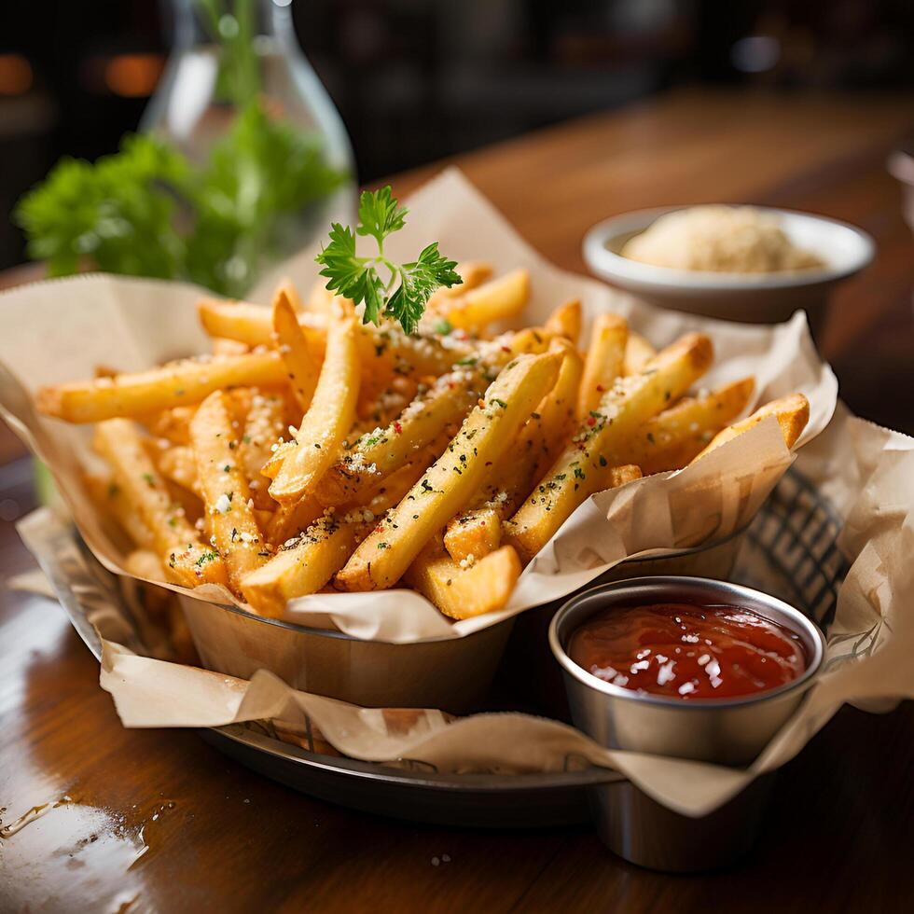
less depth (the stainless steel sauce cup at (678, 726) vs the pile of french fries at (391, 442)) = stainless steel sauce cup
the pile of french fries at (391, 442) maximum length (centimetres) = 18.5
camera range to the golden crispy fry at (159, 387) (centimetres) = 45.8
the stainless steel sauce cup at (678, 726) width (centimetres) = 6.2
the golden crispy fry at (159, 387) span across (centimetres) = 1.1
